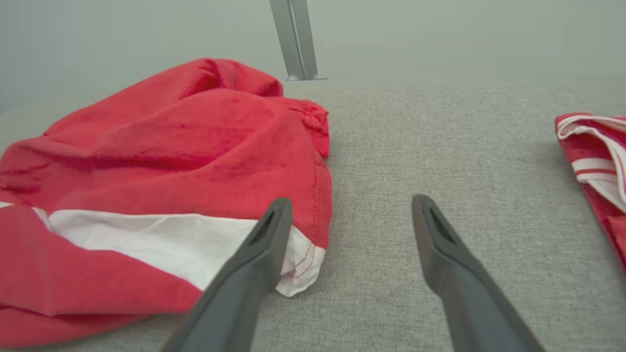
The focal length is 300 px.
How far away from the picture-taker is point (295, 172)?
0.555 feet

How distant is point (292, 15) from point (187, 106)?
21.48 inches

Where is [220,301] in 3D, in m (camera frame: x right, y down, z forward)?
(-0.021, 0.029, 0.069)

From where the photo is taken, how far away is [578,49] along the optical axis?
1.840 ft

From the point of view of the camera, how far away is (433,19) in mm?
584

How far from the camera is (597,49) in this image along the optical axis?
552 mm

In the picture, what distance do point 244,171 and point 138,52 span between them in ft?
2.534

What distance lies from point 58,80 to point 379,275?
3.466ft

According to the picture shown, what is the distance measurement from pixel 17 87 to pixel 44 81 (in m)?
0.114

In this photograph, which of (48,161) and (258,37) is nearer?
(48,161)

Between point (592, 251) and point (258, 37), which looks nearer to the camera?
point (592, 251)

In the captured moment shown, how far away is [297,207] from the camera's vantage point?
0.519ft

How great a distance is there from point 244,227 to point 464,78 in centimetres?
31.8

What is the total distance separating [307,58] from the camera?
694 millimetres

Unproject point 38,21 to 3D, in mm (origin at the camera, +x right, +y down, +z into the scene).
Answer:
(-663, -374, 748)

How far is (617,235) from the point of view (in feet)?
0.475

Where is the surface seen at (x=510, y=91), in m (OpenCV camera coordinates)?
(0.209, -0.091, 0.299)

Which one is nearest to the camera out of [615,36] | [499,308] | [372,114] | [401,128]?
[499,308]

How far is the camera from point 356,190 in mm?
214

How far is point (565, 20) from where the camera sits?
0.534m

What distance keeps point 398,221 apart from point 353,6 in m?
0.557

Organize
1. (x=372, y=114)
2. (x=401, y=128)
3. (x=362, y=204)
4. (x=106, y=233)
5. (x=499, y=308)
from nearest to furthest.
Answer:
(x=499, y=308) < (x=106, y=233) < (x=362, y=204) < (x=401, y=128) < (x=372, y=114)

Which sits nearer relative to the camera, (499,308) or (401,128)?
(499,308)
